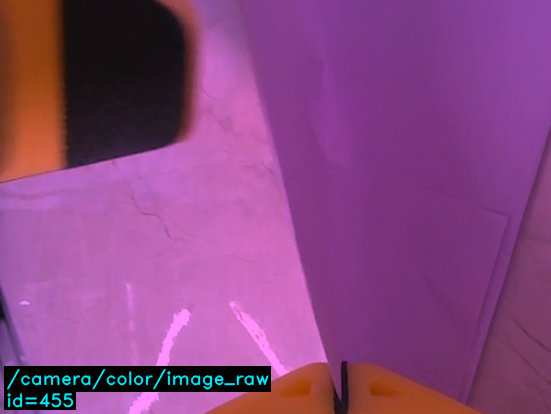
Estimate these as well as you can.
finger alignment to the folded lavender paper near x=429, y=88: 1.8 centimetres right, then 4.9 centimetres up.
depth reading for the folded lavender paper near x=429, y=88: 10.2 centimetres.
